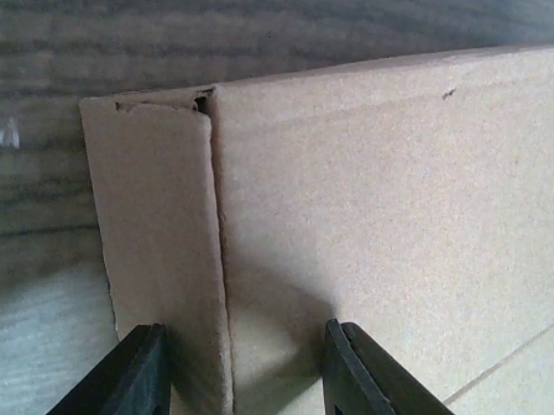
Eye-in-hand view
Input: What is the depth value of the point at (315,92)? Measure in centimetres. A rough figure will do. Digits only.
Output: 8
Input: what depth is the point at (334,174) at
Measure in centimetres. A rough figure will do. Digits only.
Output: 9
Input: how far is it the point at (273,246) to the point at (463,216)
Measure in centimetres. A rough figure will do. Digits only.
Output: 6
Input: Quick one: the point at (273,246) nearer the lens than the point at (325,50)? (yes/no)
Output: yes
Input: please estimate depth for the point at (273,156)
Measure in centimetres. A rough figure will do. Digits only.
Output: 8
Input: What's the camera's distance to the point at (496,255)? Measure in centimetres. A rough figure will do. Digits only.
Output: 13
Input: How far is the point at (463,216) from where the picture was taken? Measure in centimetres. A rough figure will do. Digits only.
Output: 12
